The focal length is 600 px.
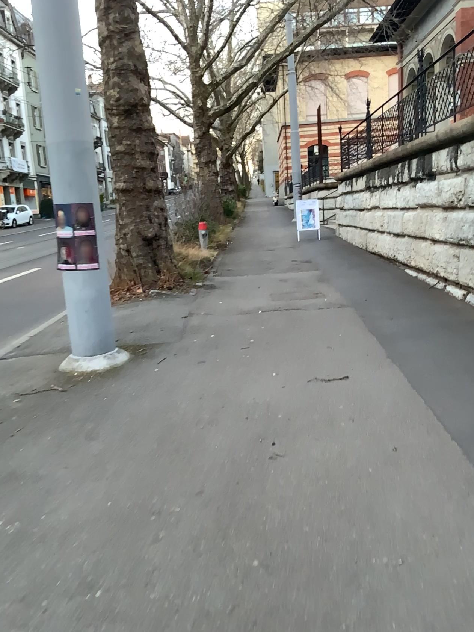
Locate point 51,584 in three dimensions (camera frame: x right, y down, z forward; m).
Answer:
(-0.76, 1.11, 2.47)

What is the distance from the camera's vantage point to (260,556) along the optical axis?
2.52 meters

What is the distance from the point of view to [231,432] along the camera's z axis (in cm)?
382

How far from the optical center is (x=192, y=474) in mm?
3302

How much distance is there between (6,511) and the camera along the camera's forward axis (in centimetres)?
311

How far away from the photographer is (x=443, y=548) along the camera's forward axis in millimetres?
2455

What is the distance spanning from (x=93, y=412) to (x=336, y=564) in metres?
2.48

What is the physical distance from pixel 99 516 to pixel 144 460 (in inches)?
23.8

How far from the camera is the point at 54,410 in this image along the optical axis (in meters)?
4.54

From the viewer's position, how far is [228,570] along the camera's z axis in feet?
8.02

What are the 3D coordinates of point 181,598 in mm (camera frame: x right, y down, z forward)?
(-214, 1086, 2299)

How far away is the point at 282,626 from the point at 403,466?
1.35 meters

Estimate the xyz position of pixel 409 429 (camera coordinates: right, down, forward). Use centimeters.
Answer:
(105, 70, 365)

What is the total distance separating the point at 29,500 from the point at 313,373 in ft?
7.95

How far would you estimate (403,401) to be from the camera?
4.10 meters

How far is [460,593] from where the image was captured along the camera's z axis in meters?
2.18
